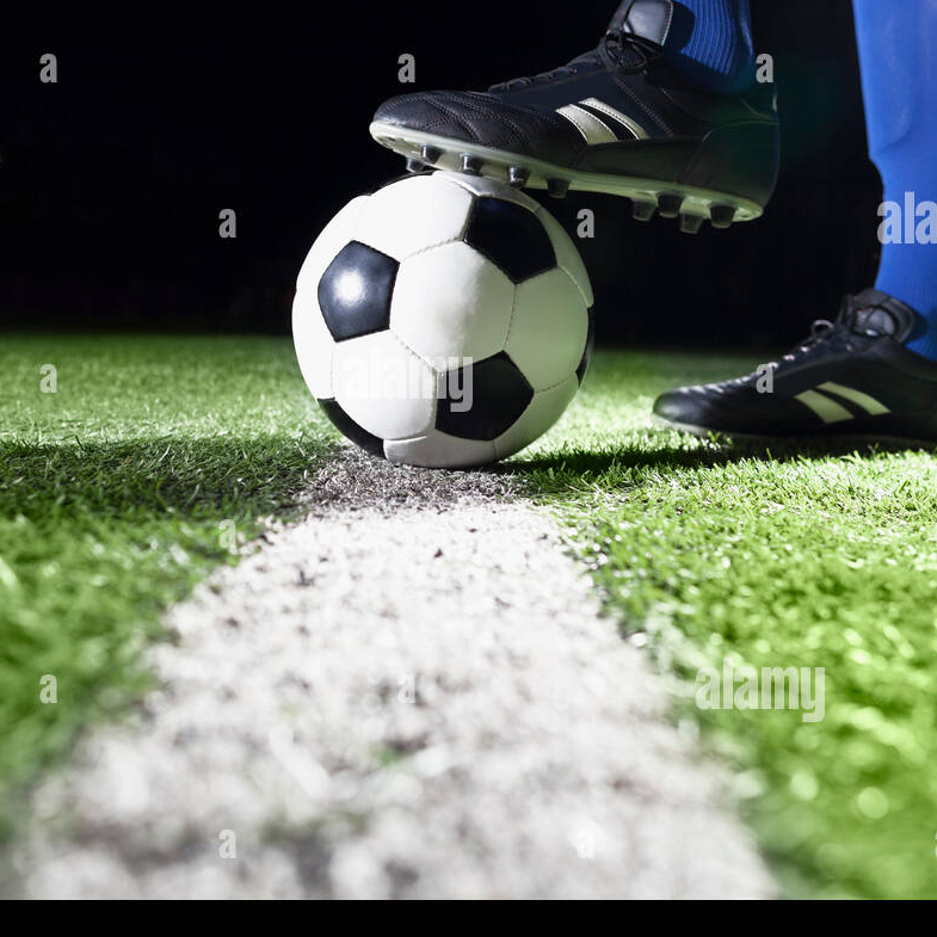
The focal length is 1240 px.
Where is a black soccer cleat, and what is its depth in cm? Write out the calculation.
Location: (604, 129)
Opposite edges: (377, 113), (778, 142)
Size in the image = sqrt((778 - 377)^2 + (142 - 113)^2) = 402 px
Actual size: about 30.7 cm
Distance = focal length * actual size / size in the image = 1240 * 30.7 / 402 = 94.7 cm
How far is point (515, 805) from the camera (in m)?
0.471
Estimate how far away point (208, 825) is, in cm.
45.5
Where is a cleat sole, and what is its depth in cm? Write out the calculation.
Location: (569, 179)
Opposite edges: (371, 135), (756, 216)
Size in the image = sqrt((756 - 371)^2 + (216 - 135)^2) = 393 px
Actual size: about 29.4 cm
Distance = focal length * actual size / size in the image = 1240 * 29.4 / 393 = 92.8 cm
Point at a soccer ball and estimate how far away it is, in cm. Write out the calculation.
Location: (443, 320)
Opposite edges: (294, 330), (589, 310)
Size in the image = sqrt((589 - 294)^2 + (330 - 310)^2) = 296 px
Actual size: about 20.7 cm
Distance = focal length * actual size / size in the image = 1240 * 20.7 / 296 = 86.7 cm
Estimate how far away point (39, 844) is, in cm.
44.3
